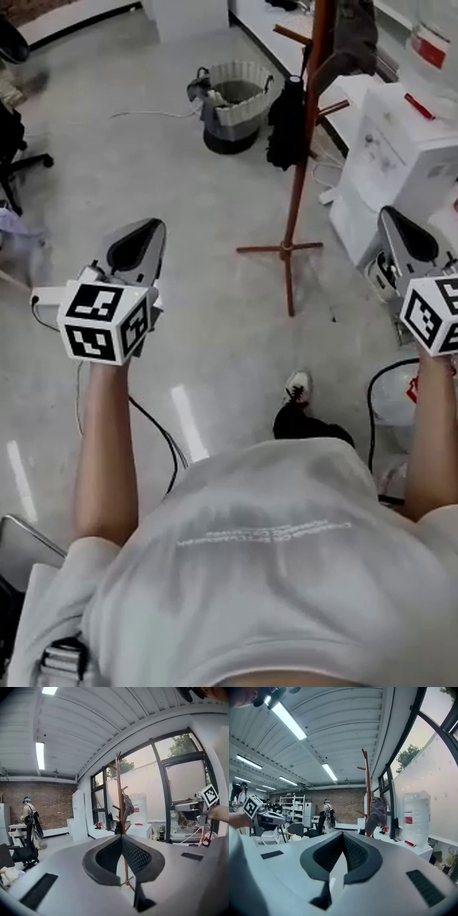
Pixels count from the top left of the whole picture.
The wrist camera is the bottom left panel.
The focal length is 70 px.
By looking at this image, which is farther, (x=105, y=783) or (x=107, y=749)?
(x=105, y=783)

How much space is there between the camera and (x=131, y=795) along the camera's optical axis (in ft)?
3.04

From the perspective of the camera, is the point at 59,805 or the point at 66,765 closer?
the point at 66,765

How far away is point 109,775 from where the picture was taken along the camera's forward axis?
220.5 centimetres

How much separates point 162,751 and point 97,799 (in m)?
2.60

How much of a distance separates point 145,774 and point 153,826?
47.09 inches

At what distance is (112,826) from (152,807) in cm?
148.2

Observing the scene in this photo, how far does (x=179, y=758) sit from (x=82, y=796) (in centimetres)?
317.2

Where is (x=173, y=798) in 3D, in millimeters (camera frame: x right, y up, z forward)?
(1053, 53, 954)

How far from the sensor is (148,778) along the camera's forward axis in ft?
4.25

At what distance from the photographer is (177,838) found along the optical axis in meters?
0.88

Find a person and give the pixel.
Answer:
[29,817]

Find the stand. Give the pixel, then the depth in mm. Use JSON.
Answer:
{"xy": [120, 803], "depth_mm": 594}

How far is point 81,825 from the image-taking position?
8.135 feet

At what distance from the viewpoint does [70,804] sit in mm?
3185

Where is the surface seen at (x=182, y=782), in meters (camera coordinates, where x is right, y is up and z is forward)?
(1.189, 0.352, 0.831)

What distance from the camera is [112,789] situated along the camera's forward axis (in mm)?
2100

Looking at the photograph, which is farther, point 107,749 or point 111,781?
point 111,781

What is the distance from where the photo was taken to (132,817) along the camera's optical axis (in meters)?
0.92
